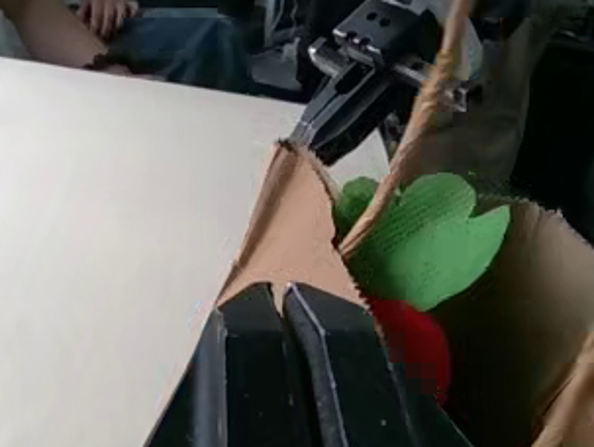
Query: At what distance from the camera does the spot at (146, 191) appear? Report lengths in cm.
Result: 49.9
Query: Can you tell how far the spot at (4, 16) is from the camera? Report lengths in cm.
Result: 101.7
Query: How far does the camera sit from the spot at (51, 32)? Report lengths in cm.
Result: 101.6
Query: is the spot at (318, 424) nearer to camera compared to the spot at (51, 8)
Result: yes
